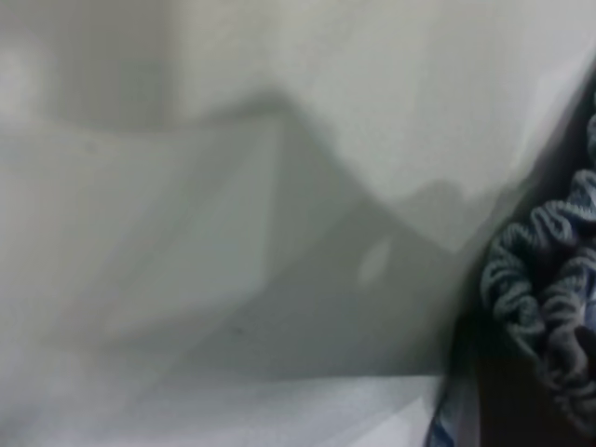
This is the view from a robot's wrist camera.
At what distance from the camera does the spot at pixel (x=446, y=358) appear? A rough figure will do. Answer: roughly 13 cm
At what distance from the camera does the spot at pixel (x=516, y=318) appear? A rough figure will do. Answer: roughly 11 cm
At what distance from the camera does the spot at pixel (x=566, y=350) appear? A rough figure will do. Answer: roughly 11 cm
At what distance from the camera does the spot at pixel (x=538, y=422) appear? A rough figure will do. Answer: roughly 9 cm
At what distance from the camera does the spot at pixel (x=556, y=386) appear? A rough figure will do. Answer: roughly 10 cm
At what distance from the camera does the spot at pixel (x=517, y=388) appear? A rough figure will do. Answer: roughly 10 cm
